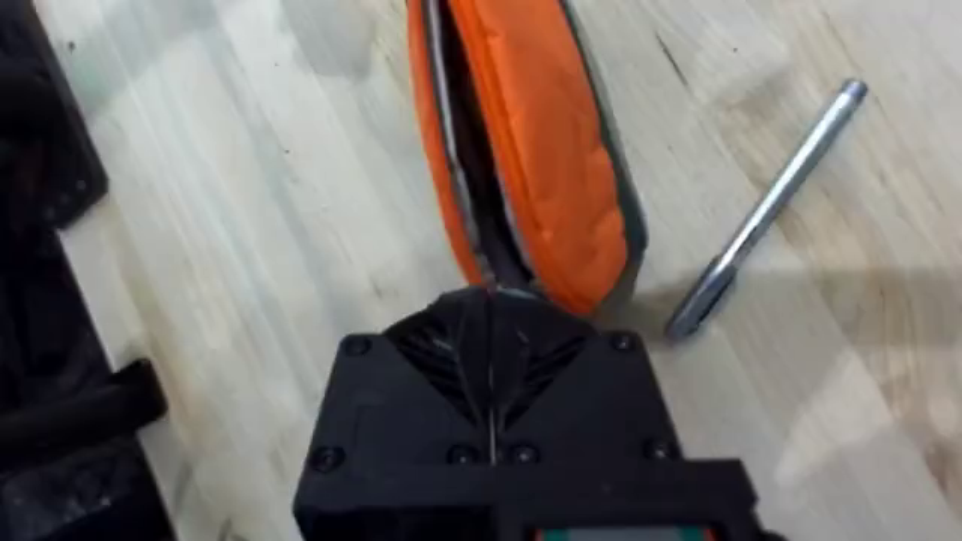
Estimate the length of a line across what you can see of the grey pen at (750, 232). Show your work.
True span ≈ 14.3 cm
Edge pixels: (673, 340), (859, 81)
Span in pixels = sqrt((859 - 673)^2 + (340 - 81)^2) = 319 px
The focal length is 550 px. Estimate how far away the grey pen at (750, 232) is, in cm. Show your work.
Distance from the camera = focal length * true span / span in pixels = 550 * 14.3 / 319 = 24.7 cm
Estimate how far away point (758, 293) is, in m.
0.267
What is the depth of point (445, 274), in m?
0.325
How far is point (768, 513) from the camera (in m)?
0.267
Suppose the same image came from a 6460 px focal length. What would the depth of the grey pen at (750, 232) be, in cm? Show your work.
Distance from the camera = focal length * true span / span in pixels = 6460 * 14.3 / 319 = 289.6 cm
